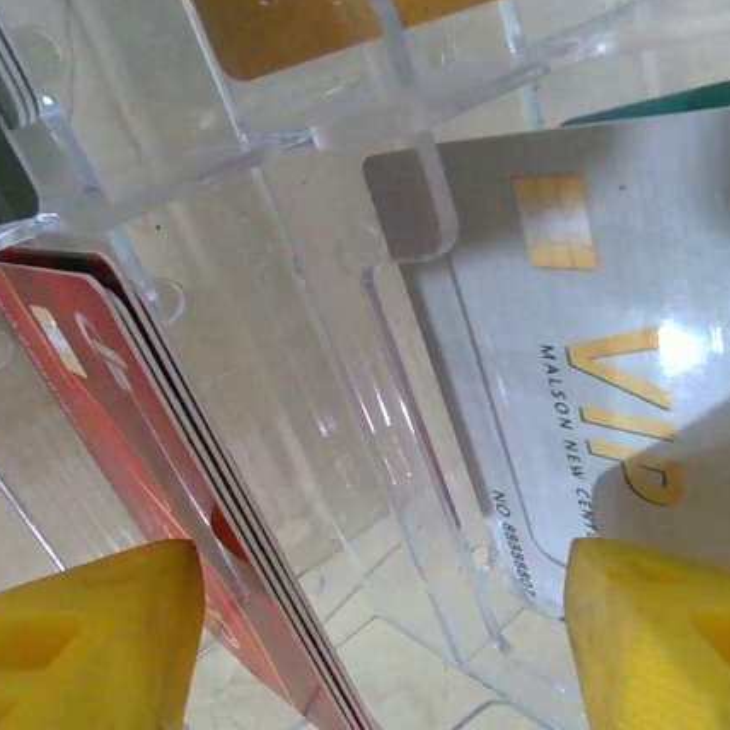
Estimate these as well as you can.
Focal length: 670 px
The red card at column 86, row 345 is positioned to the gripper's left.
